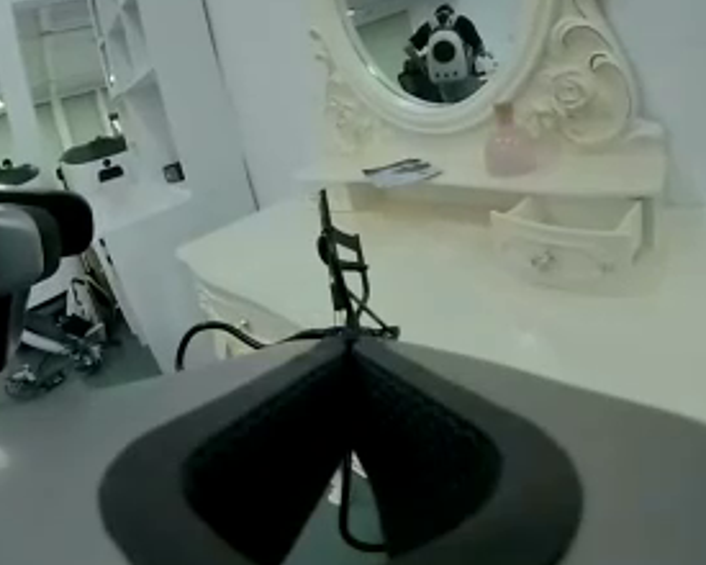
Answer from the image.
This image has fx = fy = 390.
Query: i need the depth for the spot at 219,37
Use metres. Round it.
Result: ~1.14 m.
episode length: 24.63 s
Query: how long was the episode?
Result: The episode was 24.63 s long.
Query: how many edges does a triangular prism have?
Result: A triangular prism has 9 edges.
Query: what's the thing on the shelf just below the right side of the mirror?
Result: a pink bottle
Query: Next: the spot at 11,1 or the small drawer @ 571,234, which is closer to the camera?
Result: The small drawer @ 571,234.
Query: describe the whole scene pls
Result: A dark gripper points toward a cream vanity-style table with an ornate oval mirror, an open drawer, a pink bottle and some flat papers on its shelf. A robot shows up in the mirror. On the left there are white shelves and some clutter on a grey floor.
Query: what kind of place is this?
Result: It's an indoor room with white walls and a cream dressing table.
